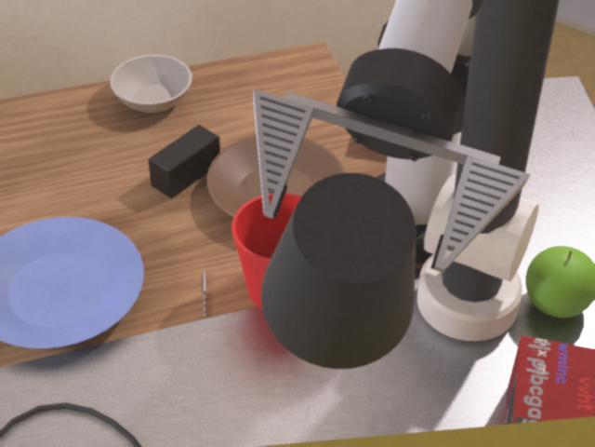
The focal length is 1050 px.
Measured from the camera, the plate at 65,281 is 100 cm away.
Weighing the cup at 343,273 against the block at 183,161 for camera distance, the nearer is the cup.
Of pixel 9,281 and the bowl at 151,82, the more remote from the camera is the bowl at 151,82.
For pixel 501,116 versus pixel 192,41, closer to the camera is pixel 501,116.
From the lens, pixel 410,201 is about 100 cm away.
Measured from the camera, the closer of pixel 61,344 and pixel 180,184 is pixel 61,344.
